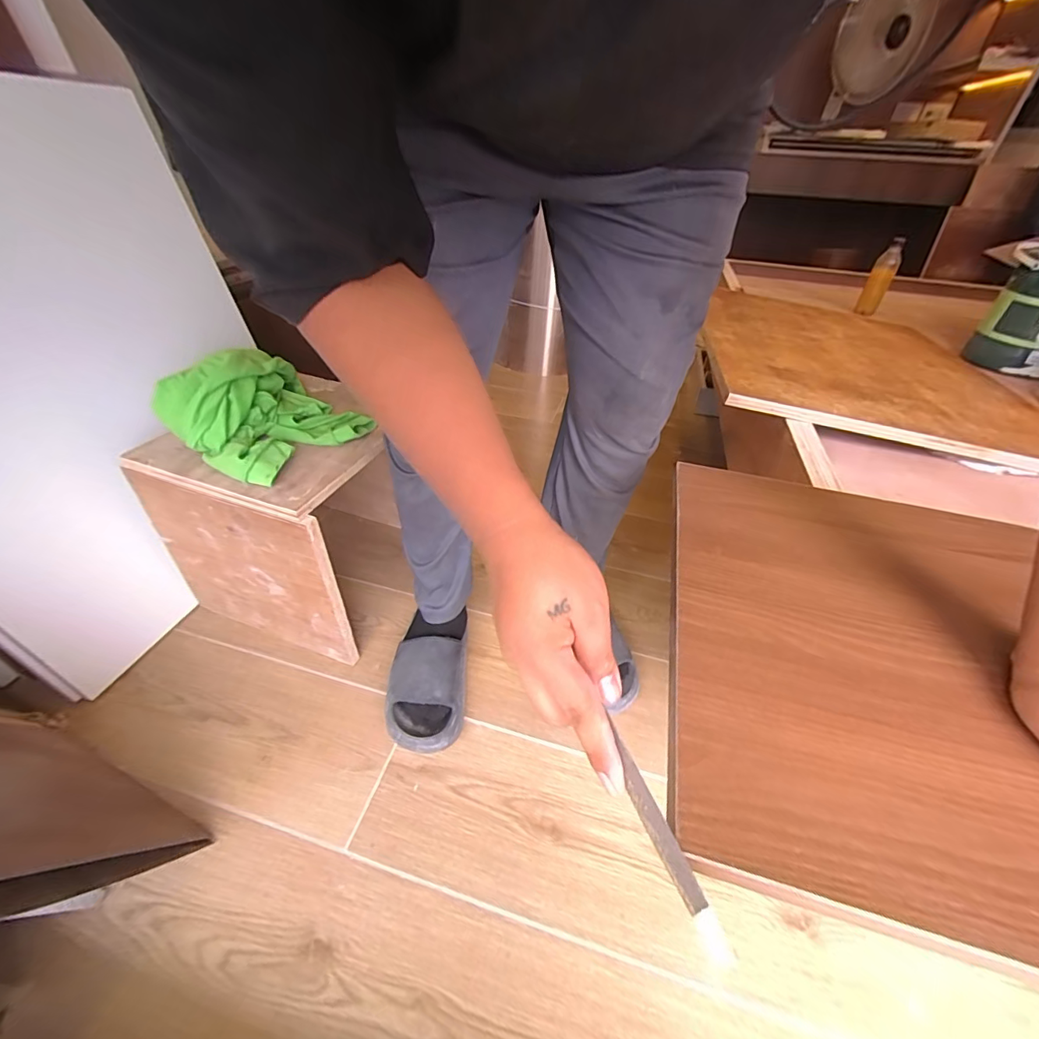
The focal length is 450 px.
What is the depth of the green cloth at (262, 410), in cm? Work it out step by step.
Edge pixels: (151, 399), (375, 428)
Actual size: about 32.3 cm
Size in the image = sqrt((375 - 151)^2 + (428 - 399)^2) = 226 px
Distance = focal length * actual size / size in the image = 450 * 32.3 / 226 = 64.3 cm
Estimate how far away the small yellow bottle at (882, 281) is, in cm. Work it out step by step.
Edge pixels: (901, 237), (860, 315)
Actual size: about 24.3 cm
Size in the image = sqrt((901 - 860)^2 + (315 - 237)^2) = 88 px
Distance = focal length * actual size / size in the image = 450 * 24.3 / 88 = 124.3 cm
